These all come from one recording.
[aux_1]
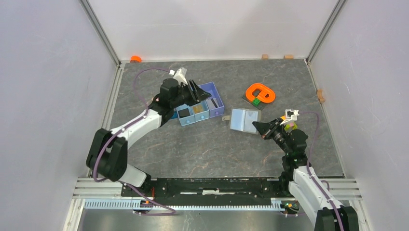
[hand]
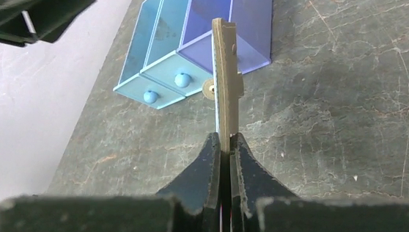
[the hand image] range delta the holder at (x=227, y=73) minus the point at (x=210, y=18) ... -28.2cm
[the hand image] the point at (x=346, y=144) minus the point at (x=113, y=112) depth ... -39.7cm
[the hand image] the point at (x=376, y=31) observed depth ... 25.5cm
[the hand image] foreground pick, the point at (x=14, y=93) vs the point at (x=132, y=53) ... The point at (x=132, y=53)
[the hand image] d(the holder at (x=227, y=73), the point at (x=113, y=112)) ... 55.6cm
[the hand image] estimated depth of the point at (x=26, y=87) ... 79.0cm
